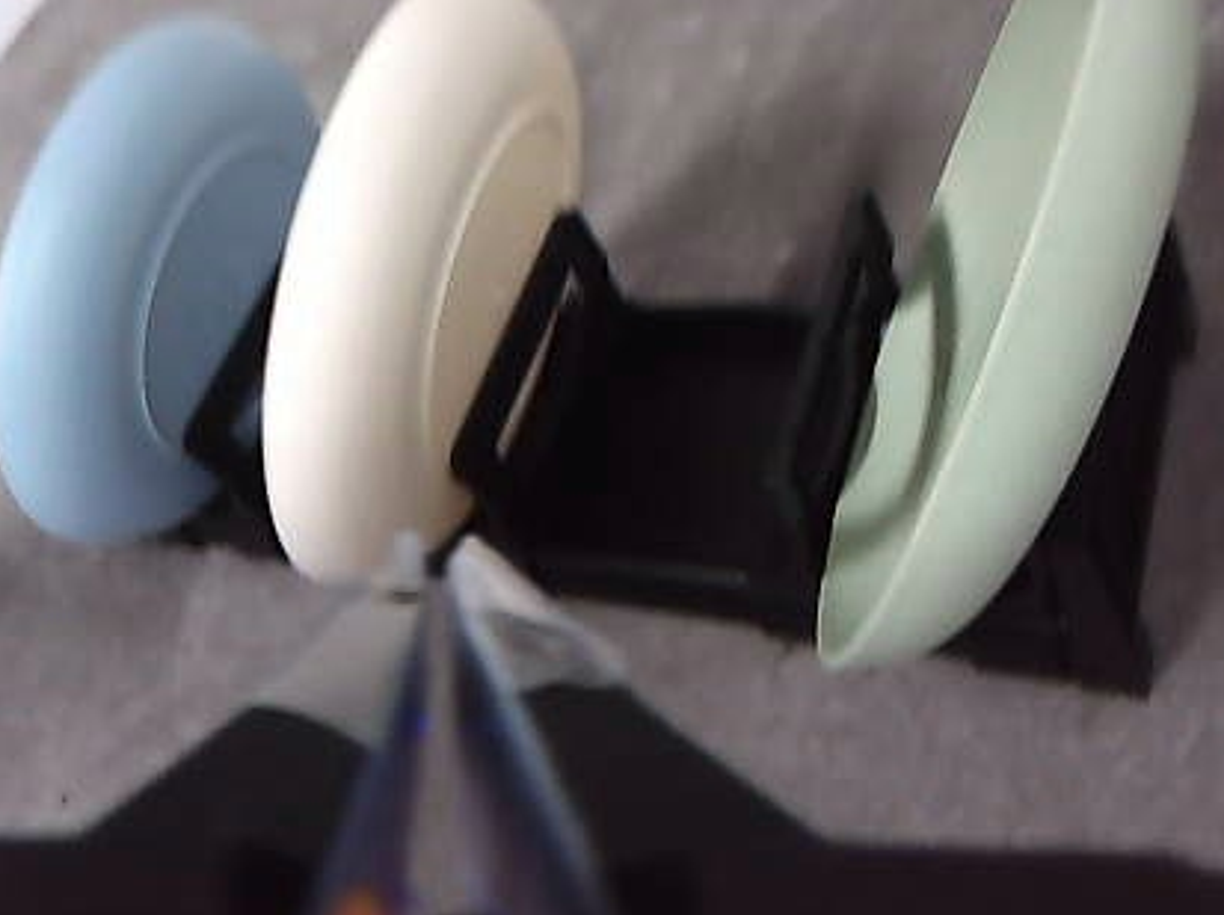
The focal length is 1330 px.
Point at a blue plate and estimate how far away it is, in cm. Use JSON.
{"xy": [158, 196], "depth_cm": 43.1}
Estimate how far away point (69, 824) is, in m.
0.492
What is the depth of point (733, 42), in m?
0.582
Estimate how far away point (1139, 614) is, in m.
0.339
